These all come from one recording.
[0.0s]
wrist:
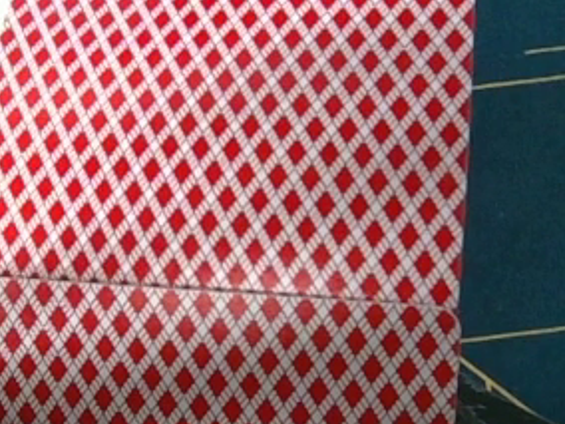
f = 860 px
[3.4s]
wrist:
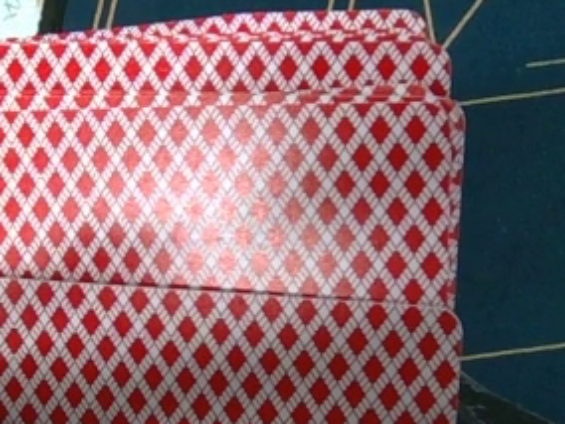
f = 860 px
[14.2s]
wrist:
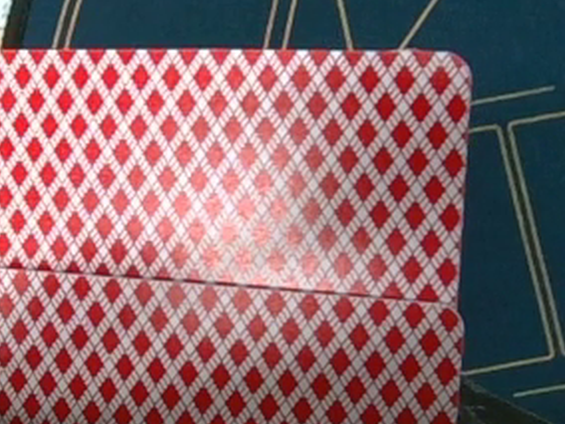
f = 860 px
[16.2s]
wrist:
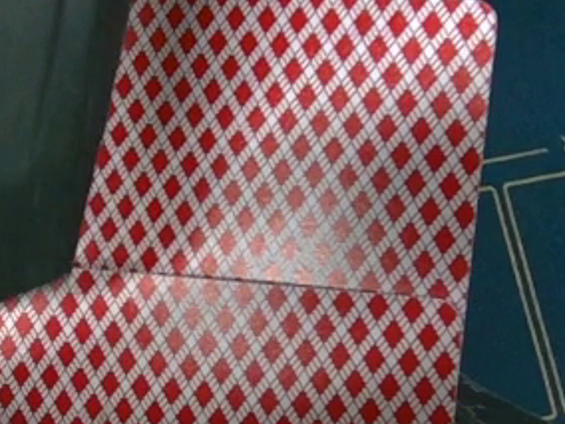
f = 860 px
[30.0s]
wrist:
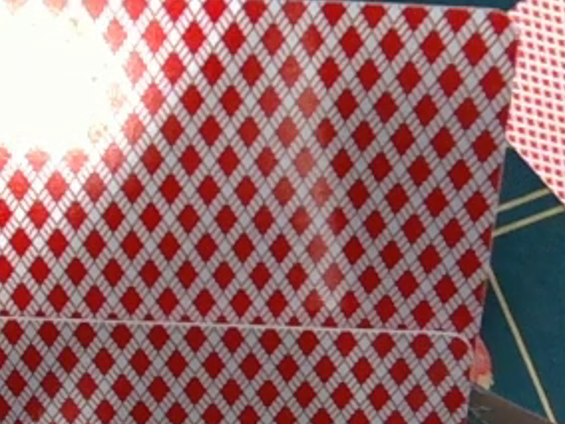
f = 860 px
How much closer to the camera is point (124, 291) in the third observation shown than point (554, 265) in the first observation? 0.209 m
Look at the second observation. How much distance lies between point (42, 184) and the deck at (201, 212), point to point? approx. 0.022 m
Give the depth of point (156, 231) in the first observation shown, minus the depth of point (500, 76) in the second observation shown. -0.212 m
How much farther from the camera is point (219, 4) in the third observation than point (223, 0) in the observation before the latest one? 0.226 m
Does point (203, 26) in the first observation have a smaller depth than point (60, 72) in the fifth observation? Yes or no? no
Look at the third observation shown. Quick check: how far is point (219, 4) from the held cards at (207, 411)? approx. 0.259 m
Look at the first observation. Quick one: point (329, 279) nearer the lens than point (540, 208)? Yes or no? yes
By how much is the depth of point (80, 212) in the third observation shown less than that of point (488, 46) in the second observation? 0.212 m
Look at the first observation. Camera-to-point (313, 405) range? approx. 0.102 m
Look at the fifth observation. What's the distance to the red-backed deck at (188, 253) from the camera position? approx. 0.091 m
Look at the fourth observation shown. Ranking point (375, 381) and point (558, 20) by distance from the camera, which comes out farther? point (558, 20)
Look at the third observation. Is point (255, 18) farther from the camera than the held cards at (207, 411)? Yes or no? yes
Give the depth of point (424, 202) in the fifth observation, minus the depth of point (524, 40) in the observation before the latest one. -0.265 m
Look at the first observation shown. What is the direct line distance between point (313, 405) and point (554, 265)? approx. 0.230 m
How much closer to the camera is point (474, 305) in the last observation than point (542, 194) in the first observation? 0.221 m
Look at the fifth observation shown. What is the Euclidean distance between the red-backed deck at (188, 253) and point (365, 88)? approx. 0.025 m
